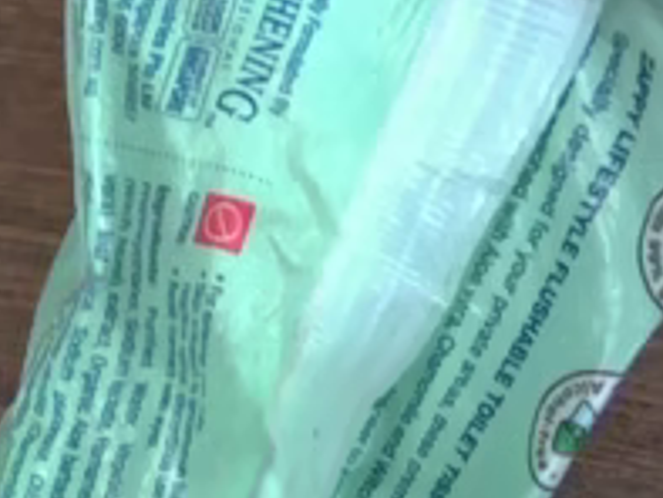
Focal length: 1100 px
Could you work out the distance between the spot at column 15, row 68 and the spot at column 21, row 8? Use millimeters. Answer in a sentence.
I'd say 7 mm.
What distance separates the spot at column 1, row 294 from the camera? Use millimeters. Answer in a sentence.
The depth is 139 mm.
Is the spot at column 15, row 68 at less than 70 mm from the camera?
no
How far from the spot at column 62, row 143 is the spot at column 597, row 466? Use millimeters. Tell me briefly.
About 79 mm, straight-line.
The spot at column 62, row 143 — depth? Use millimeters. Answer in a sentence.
Its depth is about 134 mm.
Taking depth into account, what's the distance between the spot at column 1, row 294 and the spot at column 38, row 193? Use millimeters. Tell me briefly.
About 15 mm, straight-line.
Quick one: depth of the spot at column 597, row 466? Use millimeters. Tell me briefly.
Maybe 148 mm.
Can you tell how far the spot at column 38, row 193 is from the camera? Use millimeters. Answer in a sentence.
Its depth is about 136 mm.
